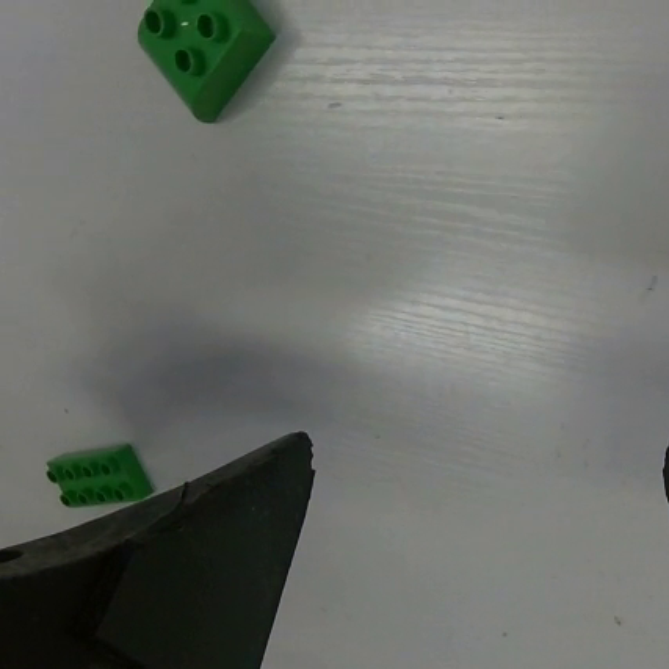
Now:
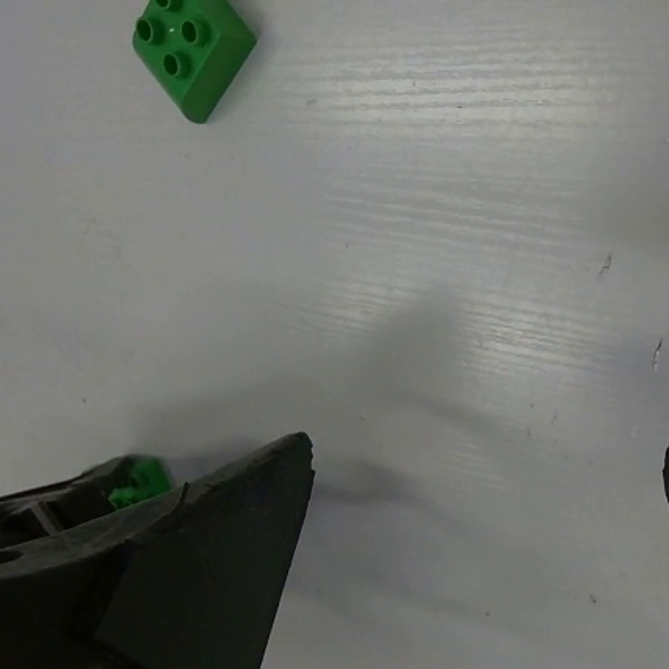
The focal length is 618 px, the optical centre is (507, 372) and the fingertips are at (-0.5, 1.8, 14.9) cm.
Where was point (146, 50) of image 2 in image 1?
[154, 44]
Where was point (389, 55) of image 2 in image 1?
[423, 59]
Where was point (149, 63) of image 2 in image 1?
[157, 58]
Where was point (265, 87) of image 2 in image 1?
[283, 86]
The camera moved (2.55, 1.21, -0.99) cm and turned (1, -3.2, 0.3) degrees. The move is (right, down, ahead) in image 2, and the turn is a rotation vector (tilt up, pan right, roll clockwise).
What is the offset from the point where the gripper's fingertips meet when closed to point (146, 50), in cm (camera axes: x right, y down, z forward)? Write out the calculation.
In image 1: (154, 44)
Lens distortion: small
Without the rotation = (154, 44) rotated by (-1, 3.2, -0.3) degrees = (200, 69)
Parallax in x = 200 − 146 = 54 px
Pixels from centre = 200 − 507 = -307 px
Depth = (focal length × move right − pixels from centre × move ahead) / parallax = (618 × 2.55 − (-307) × (-0.99)) / 54 = (1575.9 − 303.93) / 54 = 1271.97 / 54 = 23.6 cm
Right of the camera ≈ -14.0 cm
Down from the camera ≈ -12.4 cm
From the fingertips = (right, down, depth) − fingertips = (-14.0, -12.4, 23.6) − (-0.5, 1.8, 14.9) = (-13.5, -14.2, 8.7) cm
Would closing now pinch that exact spot? no
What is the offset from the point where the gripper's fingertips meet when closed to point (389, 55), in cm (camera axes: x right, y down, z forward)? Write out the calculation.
In image 1: (423, 59)
Lens distortion: small
Without the rotation = (423, 59) rotated by (-1, 3.2, -0.3) degrees = (457, 75)
Parallax in x = 457 − 389 = 68 px
Pixels from centre = 457 − 507 = -50 px
Depth = (focal length × move right − pixels from centre × move ahead) / parallax = (618 × 2.55 − (-50) × (-0.99)) / 68 = (1575.9 − 49.5) / 68 = 1526.4 / 68 = 22.4 cm
Right of the camera ≈ -4.4 cm
Down from the camera ≈ -11.6 cm
From the fingertips = (right, down, depth) − fingertips = (-4.4, -11.6, 22.4) − (-0.5, 1.8, 14.9) = (-3.9, -13.4, 7.5) cm
Would closing now pinch that exact spot? no
